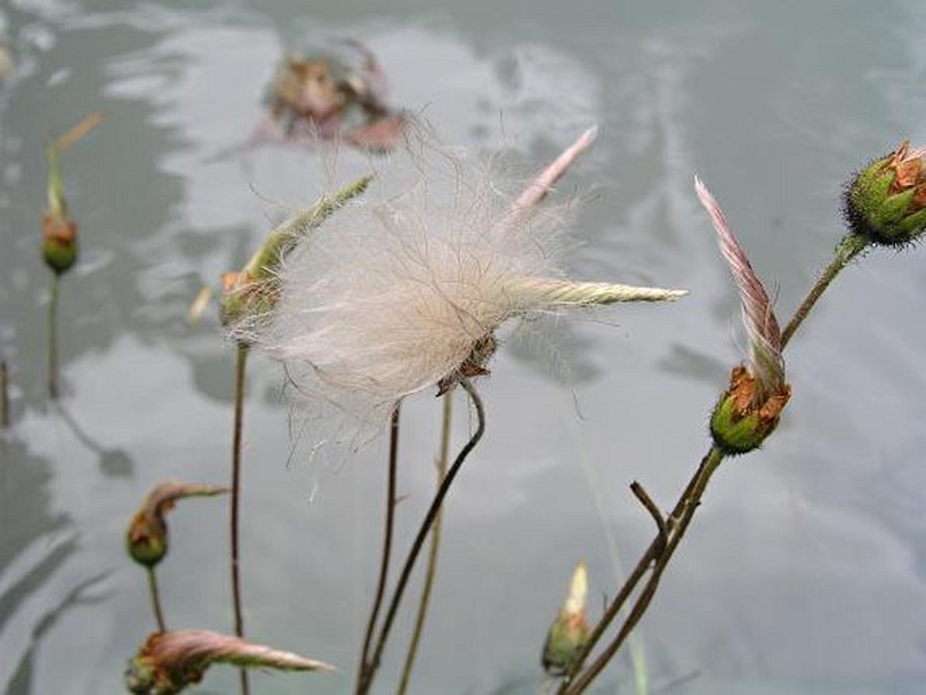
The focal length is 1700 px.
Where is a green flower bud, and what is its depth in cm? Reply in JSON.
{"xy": [568, 626], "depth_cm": 25.4}
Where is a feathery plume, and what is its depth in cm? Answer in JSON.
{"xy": [422, 284], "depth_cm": 20.1}
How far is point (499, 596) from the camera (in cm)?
31.1
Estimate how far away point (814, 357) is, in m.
0.346
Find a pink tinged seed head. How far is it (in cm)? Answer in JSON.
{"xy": [749, 302], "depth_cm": 18.0}
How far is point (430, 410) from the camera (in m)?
0.345
